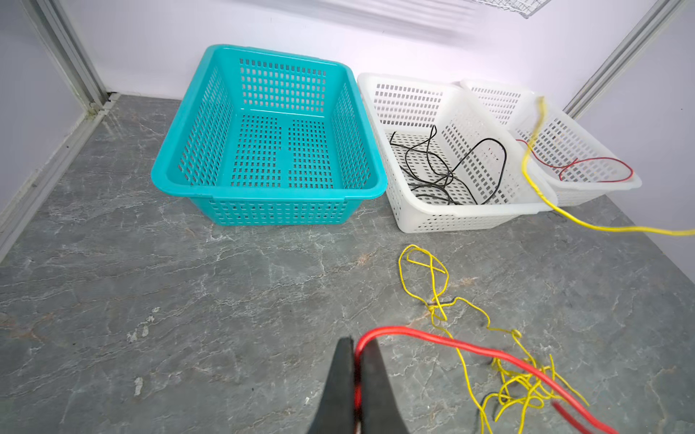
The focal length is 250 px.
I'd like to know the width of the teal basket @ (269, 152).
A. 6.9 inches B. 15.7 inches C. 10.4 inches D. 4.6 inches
C.

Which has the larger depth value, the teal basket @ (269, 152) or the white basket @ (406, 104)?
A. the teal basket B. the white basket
B.

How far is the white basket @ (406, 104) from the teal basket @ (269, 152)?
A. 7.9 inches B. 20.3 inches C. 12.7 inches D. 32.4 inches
C.

